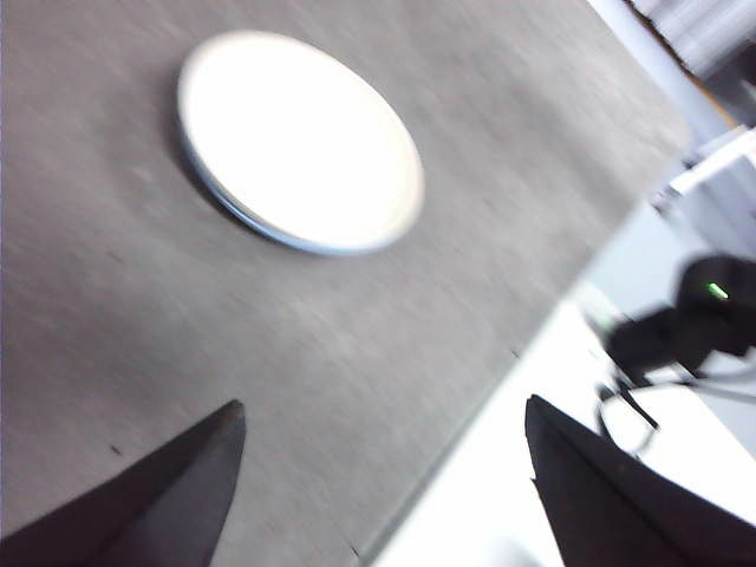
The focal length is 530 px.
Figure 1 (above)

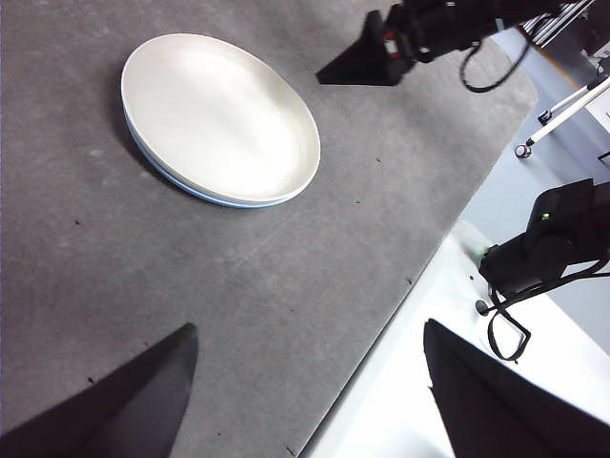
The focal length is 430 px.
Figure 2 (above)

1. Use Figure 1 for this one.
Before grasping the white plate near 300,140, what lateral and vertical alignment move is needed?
0.075 meters to the left and 0.025 meters up, then it's aligned.
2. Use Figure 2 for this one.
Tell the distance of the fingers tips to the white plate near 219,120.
About 0.374 meters.
